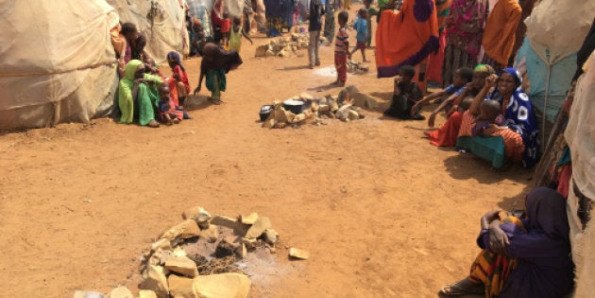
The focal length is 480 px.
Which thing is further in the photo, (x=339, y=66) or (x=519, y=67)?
(x=339, y=66)

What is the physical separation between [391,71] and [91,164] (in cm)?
504

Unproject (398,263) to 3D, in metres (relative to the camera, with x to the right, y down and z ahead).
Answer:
(0.74, 0.84, 3.53)

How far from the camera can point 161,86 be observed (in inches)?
278

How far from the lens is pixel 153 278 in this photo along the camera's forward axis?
306cm

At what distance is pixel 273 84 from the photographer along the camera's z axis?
9688 millimetres

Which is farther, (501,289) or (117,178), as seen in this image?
(117,178)

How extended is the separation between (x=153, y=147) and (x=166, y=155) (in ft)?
1.44

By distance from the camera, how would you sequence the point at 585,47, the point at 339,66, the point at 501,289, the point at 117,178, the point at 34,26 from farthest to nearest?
the point at 339,66, the point at 34,26, the point at 117,178, the point at 585,47, the point at 501,289

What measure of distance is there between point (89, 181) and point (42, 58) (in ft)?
7.60

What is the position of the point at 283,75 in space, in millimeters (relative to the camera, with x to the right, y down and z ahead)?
(-302, -1627, 10547)

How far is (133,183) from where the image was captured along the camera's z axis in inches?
194

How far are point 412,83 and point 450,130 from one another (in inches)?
56.1

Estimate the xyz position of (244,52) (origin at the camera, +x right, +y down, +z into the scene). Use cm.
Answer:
(-150, -271, 1344)

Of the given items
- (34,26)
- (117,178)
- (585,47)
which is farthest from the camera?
(34,26)

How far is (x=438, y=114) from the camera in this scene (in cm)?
721

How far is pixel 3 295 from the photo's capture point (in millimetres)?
3156

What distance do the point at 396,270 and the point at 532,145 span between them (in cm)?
250

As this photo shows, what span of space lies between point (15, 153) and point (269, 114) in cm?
328

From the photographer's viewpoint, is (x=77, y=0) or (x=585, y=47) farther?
(x=77, y=0)

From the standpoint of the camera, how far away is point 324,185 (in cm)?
484

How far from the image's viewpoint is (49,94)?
6.40m

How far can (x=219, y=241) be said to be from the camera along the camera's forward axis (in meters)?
3.71
